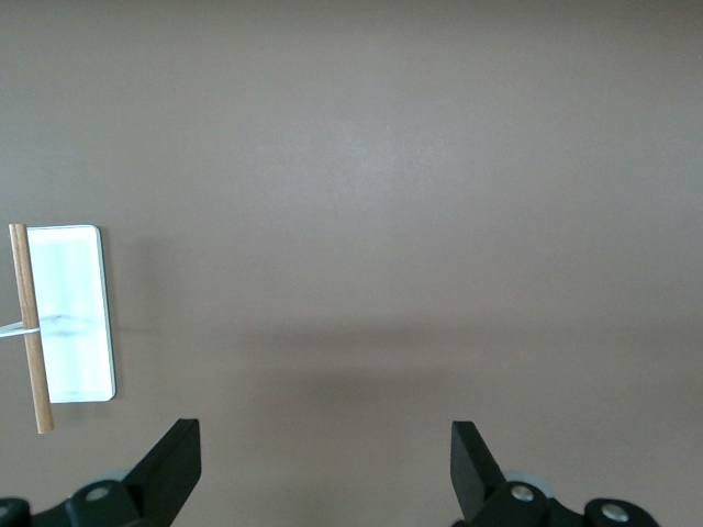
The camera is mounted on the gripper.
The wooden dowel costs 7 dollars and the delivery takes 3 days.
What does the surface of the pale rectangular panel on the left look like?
It looks smooth and glossy, with bright reflections on it.

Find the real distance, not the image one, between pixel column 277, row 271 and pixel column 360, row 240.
11.7 cm

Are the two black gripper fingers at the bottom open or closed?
Open, with nothing between them

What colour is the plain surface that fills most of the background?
Grey

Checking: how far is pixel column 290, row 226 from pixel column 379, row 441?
31.6 cm

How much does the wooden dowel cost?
The wooden dowel costs 7 dollars.

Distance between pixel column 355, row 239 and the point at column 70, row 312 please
39.7 cm

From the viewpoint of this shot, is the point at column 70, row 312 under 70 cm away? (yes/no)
yes

